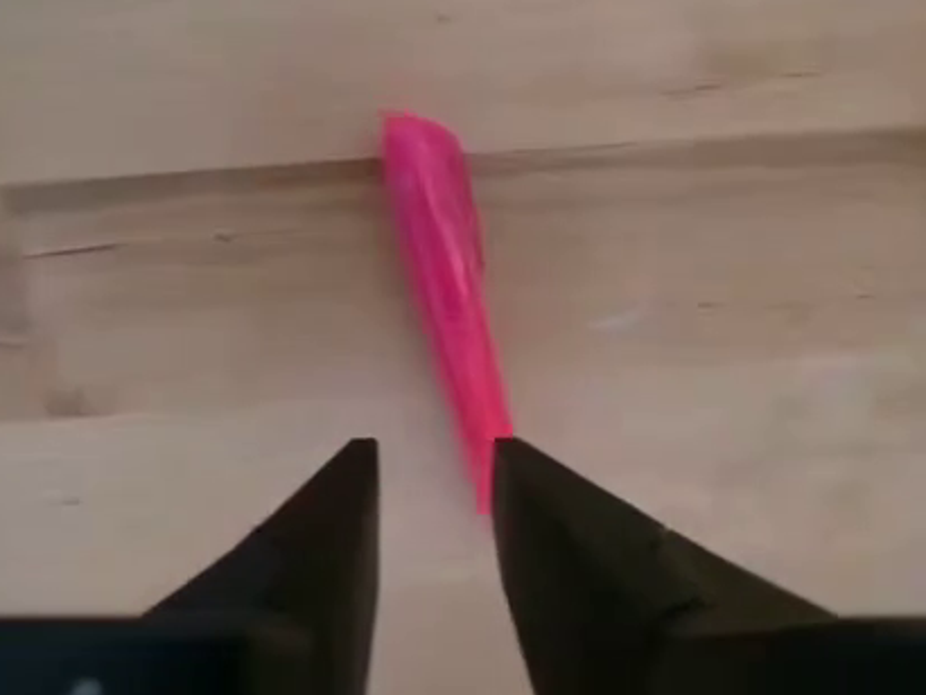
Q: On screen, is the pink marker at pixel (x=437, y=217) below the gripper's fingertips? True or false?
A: False.
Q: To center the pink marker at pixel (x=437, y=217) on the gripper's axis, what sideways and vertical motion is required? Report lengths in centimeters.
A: It's 0.1cm to the right and 3.3cm up in the gripper's frame.
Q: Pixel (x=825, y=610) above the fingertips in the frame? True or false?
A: False.
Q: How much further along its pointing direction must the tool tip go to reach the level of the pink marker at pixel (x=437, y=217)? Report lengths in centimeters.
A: Roughly 3.5cm ahead of the tips.
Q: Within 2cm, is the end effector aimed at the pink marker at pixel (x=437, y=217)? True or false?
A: false
